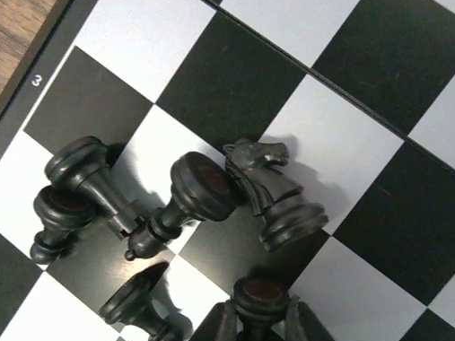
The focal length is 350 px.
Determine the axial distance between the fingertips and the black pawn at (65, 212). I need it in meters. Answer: 0.011 meters
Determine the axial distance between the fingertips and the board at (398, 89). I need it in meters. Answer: 0.024 meters
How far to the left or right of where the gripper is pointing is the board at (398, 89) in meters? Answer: Right by 0.036 meters
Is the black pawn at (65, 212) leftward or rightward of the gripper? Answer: Left
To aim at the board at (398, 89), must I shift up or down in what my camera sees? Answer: Up
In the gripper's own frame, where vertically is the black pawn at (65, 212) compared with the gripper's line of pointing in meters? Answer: Up by 0.028 meters
